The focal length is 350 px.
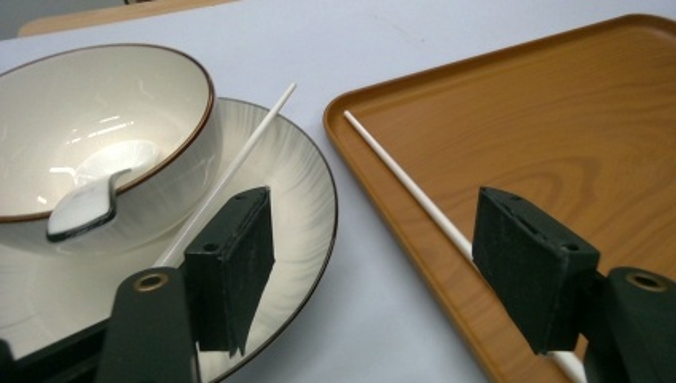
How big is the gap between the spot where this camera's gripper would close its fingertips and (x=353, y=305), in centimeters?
7.4

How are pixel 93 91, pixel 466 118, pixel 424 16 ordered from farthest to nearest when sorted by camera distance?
pixel 424 16, pixel 466 118, pixel 93 91

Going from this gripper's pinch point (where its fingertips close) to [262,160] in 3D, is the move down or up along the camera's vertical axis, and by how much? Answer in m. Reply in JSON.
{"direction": "up", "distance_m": 0.027}

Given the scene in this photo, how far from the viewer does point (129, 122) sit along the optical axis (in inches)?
7.59

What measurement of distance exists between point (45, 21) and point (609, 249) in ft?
1.824

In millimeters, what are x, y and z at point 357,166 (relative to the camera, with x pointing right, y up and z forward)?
(13, 16, 222)

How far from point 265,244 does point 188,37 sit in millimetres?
311

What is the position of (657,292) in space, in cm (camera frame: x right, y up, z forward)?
(5.6, -1.8, 6.1)

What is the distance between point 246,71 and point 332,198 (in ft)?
0.584

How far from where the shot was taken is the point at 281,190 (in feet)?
0.665

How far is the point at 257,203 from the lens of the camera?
0.092 metres

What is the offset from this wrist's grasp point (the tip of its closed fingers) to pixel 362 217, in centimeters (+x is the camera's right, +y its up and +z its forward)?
(0.5, -0.8, 8.9)

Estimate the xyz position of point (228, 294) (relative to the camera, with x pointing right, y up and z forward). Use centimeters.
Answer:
(-2.2, -2.1, 7.0)

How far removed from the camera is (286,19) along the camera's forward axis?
0.355 meters

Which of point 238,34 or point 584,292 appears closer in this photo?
point 584,292

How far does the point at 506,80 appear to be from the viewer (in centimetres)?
28.9

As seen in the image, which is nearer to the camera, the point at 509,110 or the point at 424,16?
the point at 509,110

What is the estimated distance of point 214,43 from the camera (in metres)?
0.322

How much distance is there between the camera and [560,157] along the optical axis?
0.231 meters

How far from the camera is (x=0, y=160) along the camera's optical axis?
0.157 m

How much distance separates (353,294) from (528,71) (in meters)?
0.255

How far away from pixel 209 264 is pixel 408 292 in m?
0.127

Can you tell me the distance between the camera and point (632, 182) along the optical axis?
0.218 metres

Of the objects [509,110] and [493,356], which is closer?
[493,356]

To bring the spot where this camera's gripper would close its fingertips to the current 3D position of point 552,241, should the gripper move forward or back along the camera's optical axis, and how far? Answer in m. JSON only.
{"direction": "back", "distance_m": 0.041}

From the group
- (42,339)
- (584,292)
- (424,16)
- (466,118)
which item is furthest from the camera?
(424,16)

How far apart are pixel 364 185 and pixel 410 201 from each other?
30mm
